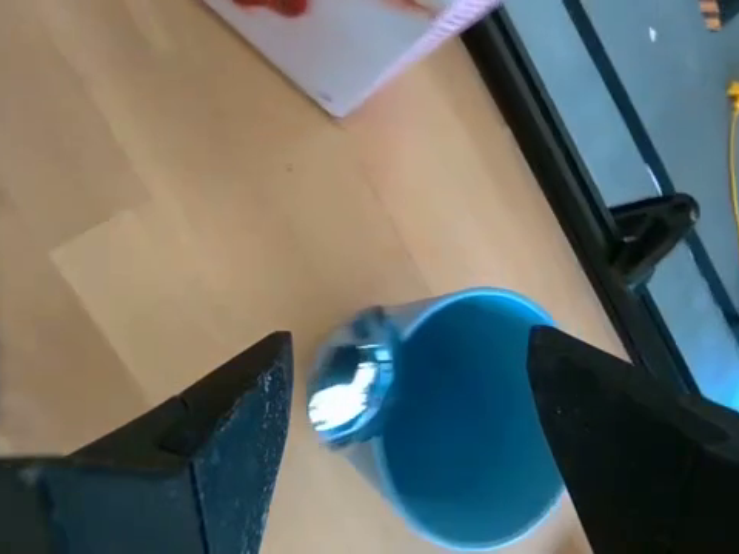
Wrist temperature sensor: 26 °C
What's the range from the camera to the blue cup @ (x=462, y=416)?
About 19.6 cm.
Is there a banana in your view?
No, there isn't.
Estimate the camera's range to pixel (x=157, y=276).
About 21.1 cm.
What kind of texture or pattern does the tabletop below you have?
Light wood grain with visible plank seams
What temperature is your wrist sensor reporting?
My wrist sensor is reporting 26 °C.
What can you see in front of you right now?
A blue cup with a shiny metallic object against its side sits between two dark gripper fingers over a light wooden surface, near a dark frame and the corner of a pale, printed item.
